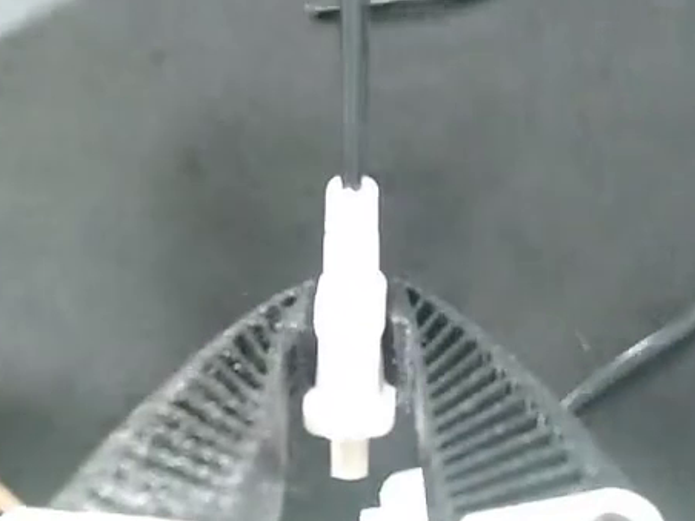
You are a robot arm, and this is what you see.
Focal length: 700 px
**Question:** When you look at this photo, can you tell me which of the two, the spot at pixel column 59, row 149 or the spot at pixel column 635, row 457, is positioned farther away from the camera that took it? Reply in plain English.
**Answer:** The more distant is the spot at pixel column 59, row 149.

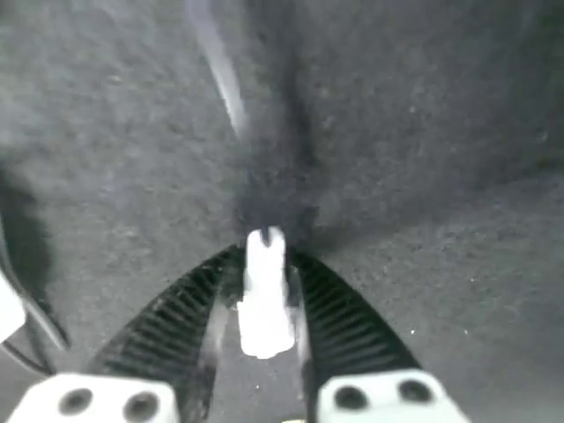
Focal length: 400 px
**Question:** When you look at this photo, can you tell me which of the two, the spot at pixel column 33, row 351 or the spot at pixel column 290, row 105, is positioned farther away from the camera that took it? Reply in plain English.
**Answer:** The more distant is the spot at pixel column 33, row 351.

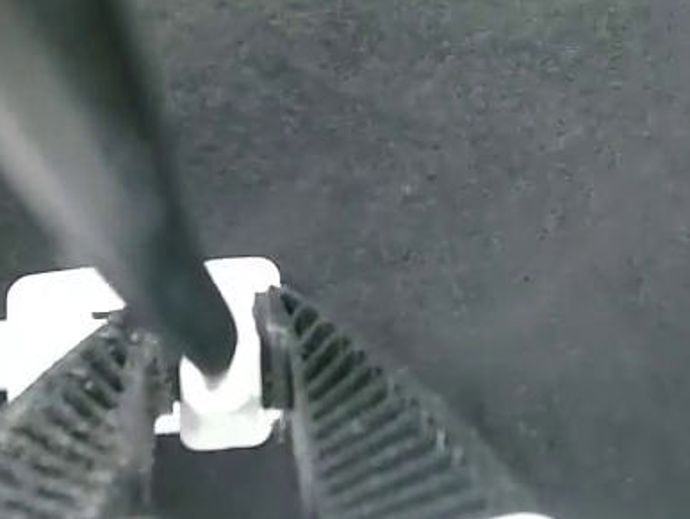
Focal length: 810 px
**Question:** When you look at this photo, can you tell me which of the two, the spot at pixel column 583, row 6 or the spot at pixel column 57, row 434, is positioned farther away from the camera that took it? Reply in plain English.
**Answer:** The more distant is the spot at pixel column 583, row 6.

